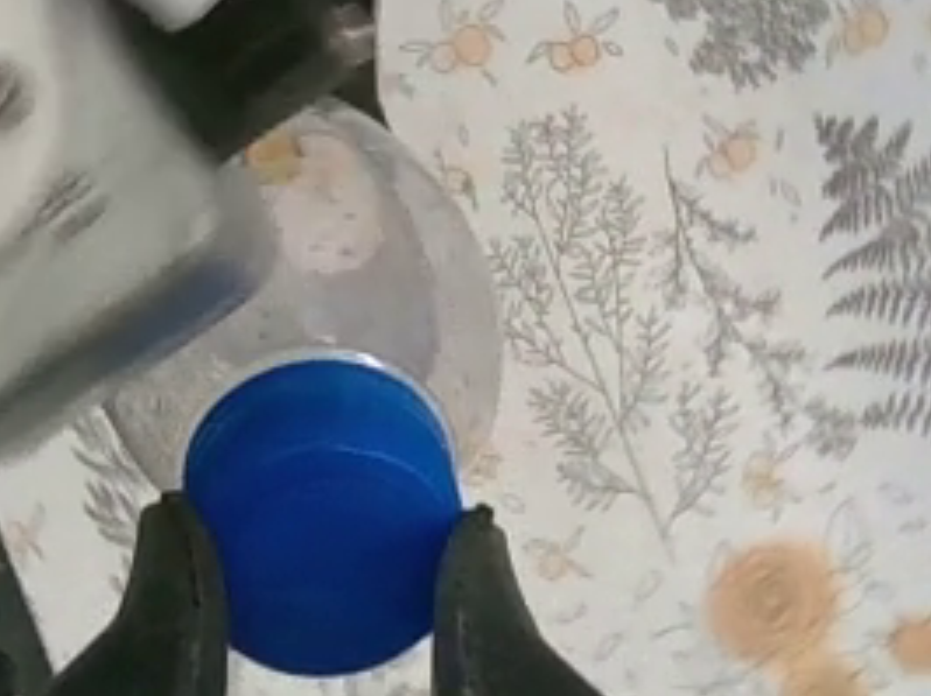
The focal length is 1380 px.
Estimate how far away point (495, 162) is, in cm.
44.5
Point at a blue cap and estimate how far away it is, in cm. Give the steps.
Location: (323, 477)
Opposite edges: (286, 365), (378, 662)
Size in pixels = √((378 - 286)² + (662 - 365)²) = 311 px
True size ≈ 3.4 cm
Distance from the camera = focal length · true size / size in pixels = 1380 · 3.4 / 311 = 15.1 cm
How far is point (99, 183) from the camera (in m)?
0.120
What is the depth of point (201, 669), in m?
0.102
